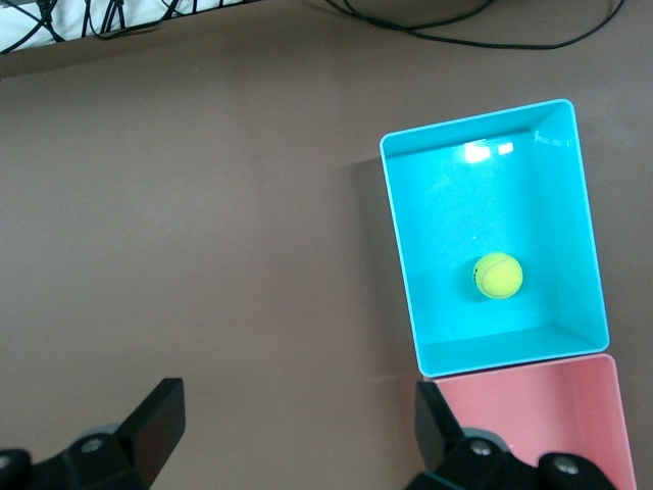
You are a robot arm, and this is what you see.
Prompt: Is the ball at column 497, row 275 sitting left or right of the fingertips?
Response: Right

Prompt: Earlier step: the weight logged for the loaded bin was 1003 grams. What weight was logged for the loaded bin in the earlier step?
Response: 1003 grams

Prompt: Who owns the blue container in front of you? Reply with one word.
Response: Unknown

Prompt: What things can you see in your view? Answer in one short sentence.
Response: I see a blue bin holding a tennis ball, a pink bin, black cables and my black gripper fingers.

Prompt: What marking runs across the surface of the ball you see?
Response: A pale curved seam

